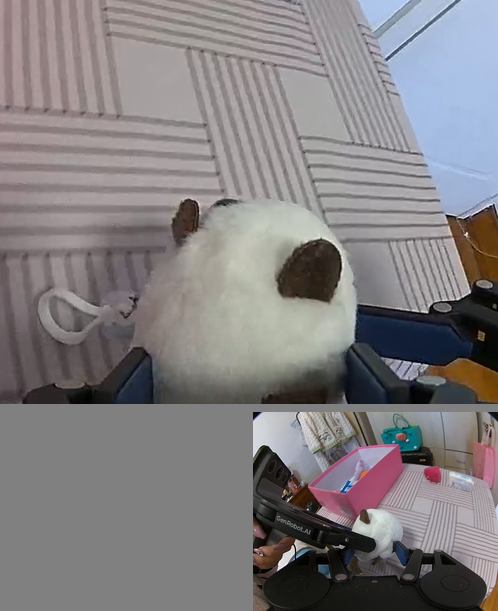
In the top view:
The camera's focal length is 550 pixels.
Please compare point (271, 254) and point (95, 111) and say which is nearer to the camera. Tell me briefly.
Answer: Point (271, 254) is nearer.
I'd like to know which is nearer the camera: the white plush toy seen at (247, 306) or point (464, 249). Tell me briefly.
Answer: The white plush toy seen at (247, 306).
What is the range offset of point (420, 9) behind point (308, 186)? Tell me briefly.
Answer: Point (420, 9) sits 42.3 centimeters further back.
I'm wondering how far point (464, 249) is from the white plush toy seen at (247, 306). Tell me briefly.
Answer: Best guess: 160.8 centimeters.
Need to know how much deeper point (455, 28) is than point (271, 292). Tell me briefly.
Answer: It's 68.1 centimeters farther away.
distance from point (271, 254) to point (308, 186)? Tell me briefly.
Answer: About 20.6 centimeters.
